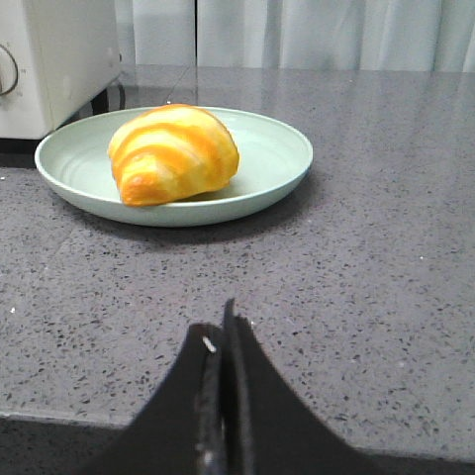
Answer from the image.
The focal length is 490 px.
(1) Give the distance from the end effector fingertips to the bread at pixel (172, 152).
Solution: 17.3 centimetres.
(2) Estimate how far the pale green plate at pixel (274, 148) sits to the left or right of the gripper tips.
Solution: 4.6 centimetres to the right.
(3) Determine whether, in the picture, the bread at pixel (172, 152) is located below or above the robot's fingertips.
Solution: Above.
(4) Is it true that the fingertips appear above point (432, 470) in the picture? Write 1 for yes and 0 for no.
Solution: 1.
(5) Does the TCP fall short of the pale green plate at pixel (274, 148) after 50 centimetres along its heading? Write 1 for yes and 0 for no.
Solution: 0
